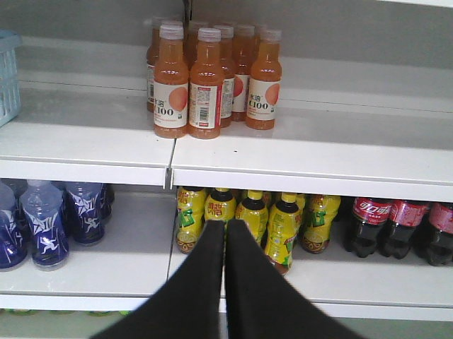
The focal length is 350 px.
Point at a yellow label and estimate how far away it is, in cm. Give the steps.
Location: (284, 224)
Opposite edges: (268, 233), (294, 238)
Apparent span = sqrt((294 - 268)**2 + (238 - 233)**2) = 26 px
Actual span ~ 5.3 cm
Depth = focal length * actual span / apparent span = 350 * 5.3 / 26 = 71.3 cm
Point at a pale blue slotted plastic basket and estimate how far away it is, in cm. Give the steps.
Location: (10, 39)
Opposite edges: (10, 31), (10, 119)
Apparent span = 119 - 31 = 88 px
Actual span ~ 15.7 cm
Depth = focal length * actual span / apparent span = 350 * 15.7 / 88 = 62.4 cm
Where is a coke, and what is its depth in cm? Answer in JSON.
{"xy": [370, 211], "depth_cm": 79.1}
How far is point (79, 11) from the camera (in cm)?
77.4
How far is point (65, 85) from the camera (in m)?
0.843
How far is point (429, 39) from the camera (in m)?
0.822
